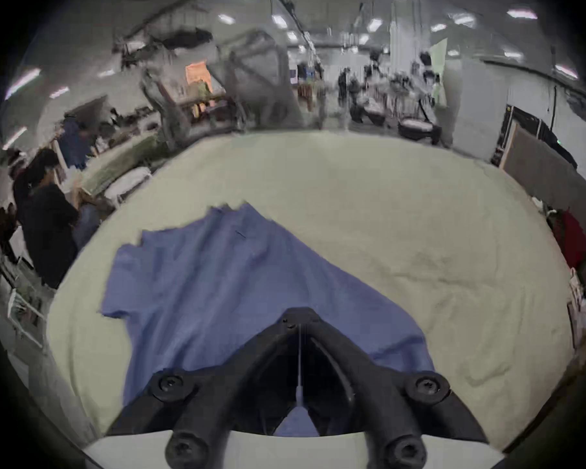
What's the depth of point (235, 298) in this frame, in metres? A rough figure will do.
around 0.23 metres
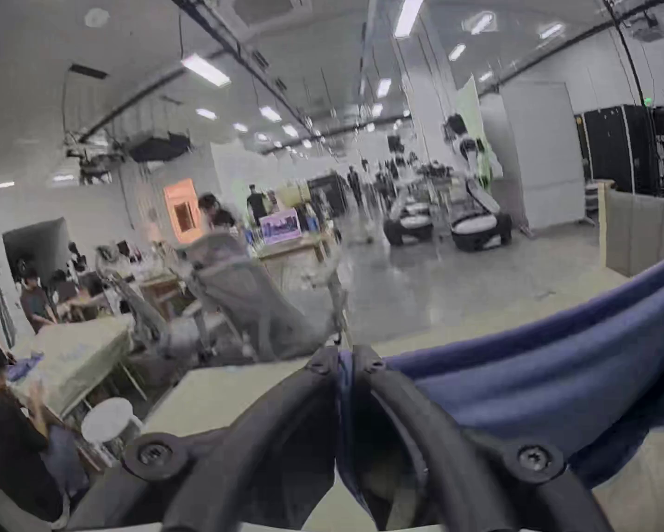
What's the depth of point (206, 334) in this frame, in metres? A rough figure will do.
around 1.42 metres
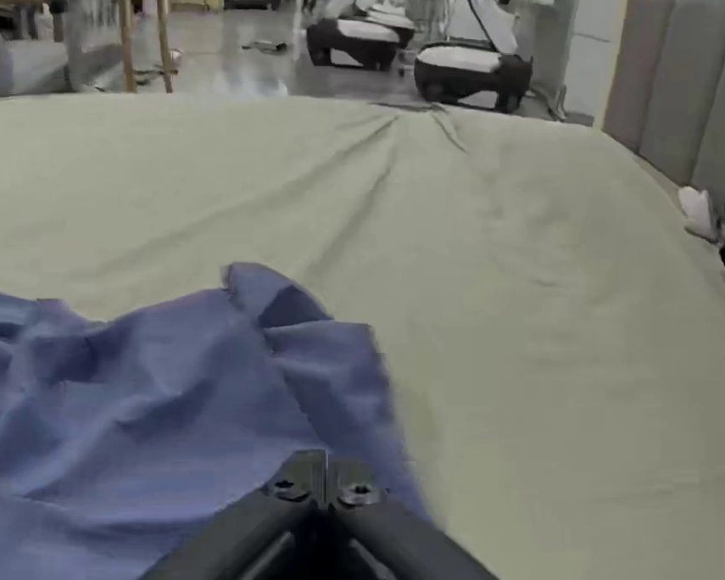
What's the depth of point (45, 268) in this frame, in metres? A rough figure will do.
around 0.37 metres
